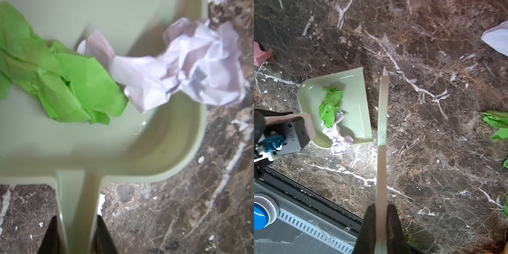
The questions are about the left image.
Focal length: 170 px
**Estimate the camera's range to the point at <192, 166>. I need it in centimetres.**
roughly 17 centimetres

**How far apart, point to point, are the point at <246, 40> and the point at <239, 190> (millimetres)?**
roughly 114 millimetres

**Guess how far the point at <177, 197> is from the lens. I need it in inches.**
roughly 7 inches

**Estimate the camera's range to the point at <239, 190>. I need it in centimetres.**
roughly 18 centimetres

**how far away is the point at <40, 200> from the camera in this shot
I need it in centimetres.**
roughly 14 centimetres

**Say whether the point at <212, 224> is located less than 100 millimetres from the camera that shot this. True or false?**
false

